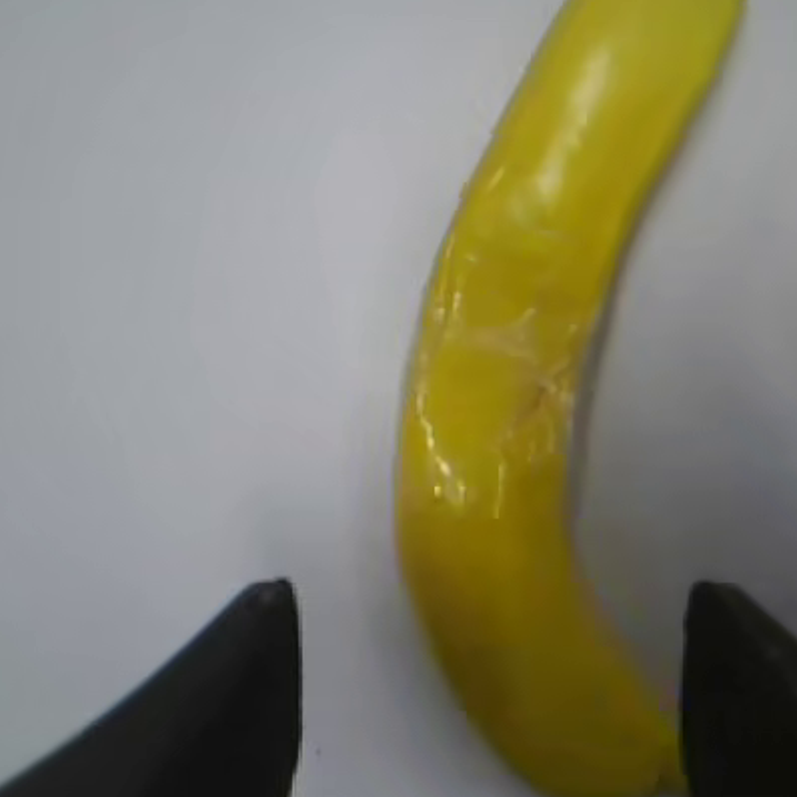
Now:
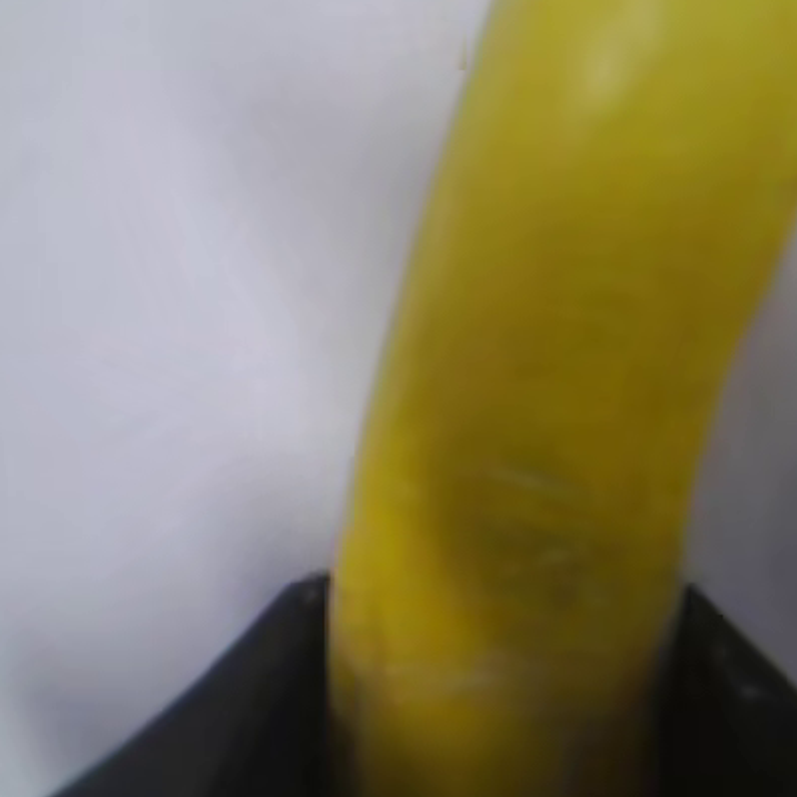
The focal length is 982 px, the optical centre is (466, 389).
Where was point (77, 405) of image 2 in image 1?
[217, 212]
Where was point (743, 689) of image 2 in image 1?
on the gripper
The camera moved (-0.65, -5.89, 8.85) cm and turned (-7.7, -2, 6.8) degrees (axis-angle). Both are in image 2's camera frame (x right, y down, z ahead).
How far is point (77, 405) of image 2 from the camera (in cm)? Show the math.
Same point in image 1: (217, 212)
Lens distortion: small
Corrected for the turn = (217, 212) rotated by (7.7, 2, -6.8) degrees = (218, 104)
Disparity in y = 104 - 405 = -301 px
Pixels from centre = 104 - 389 = -285 px
Depth = (focal length * move down - pixels from centre * move ahead) / disparity = (982 * (-5.89) - (-285) * 8.85) / (-301) = (-5783.98 - (-2522.25)) / (-301) = -3261.73 / (-301) = 10.8 cm
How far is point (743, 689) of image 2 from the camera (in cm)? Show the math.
Same point in image 1: it moves with the camera, so can't triangulate
Estimated depth ~ 9.5 cm
